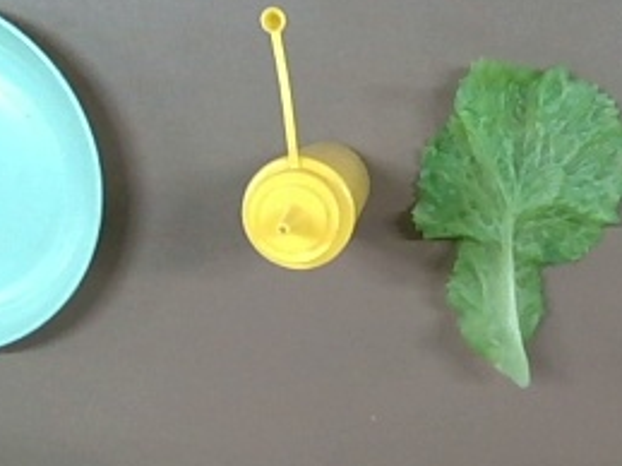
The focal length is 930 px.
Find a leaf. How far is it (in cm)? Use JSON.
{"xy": [531, 169], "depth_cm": 50.2}
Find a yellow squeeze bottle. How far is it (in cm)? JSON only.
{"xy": [301, 205], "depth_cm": 38.0}
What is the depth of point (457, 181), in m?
0.521
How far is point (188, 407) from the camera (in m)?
0.568
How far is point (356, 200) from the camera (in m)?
0.452
